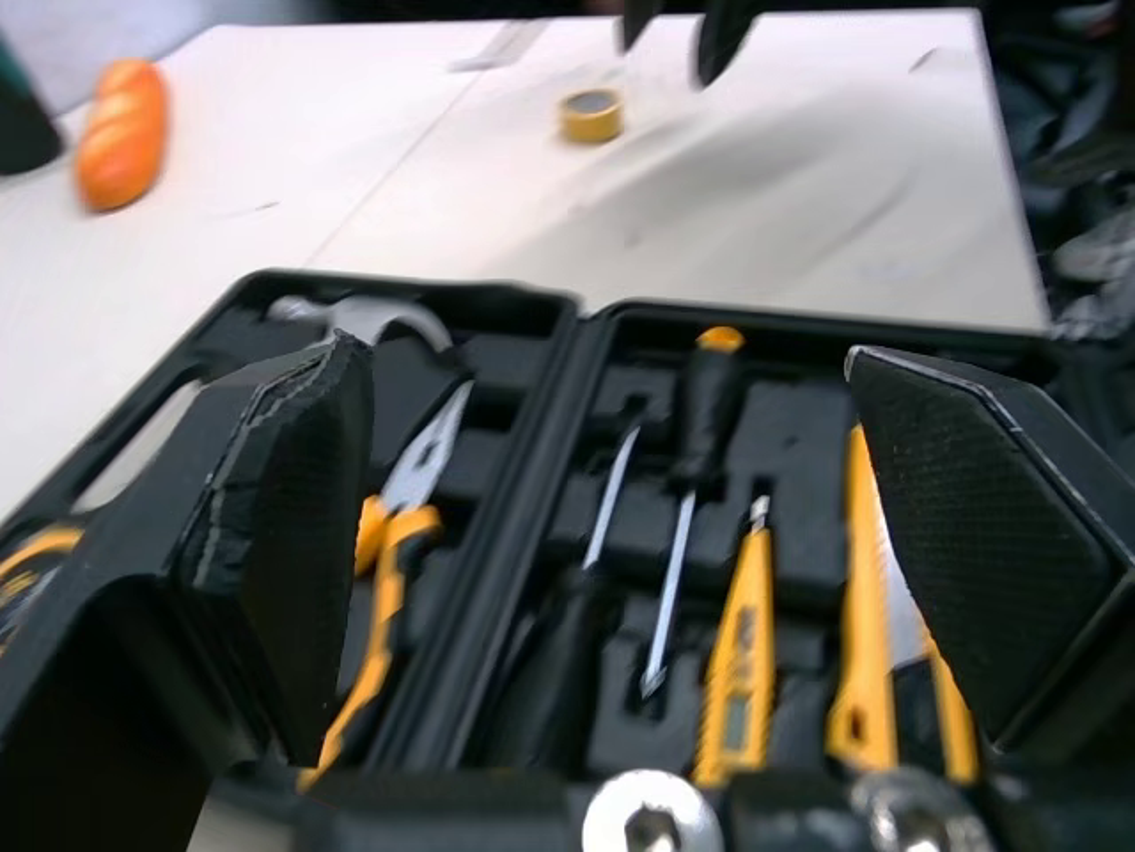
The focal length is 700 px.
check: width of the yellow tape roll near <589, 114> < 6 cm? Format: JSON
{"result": true}
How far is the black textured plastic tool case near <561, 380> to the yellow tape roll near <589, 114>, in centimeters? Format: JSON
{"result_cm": 27.4}
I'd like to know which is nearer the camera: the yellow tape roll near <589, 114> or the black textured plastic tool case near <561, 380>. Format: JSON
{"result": "black textured plastic tool case"}
